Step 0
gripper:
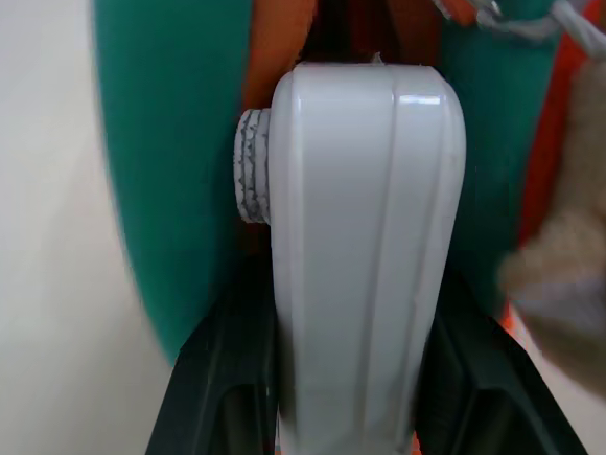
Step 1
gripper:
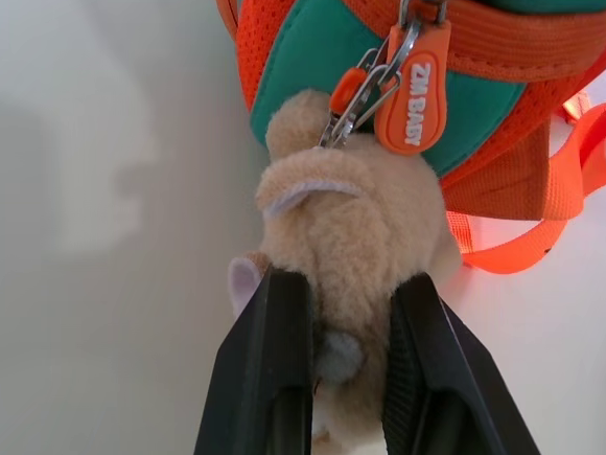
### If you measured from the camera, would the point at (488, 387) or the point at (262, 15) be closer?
the point at (488, 387)

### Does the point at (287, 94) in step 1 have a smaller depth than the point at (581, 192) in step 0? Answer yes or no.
no

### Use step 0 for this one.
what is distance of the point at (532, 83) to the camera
roughly 64 millimeters

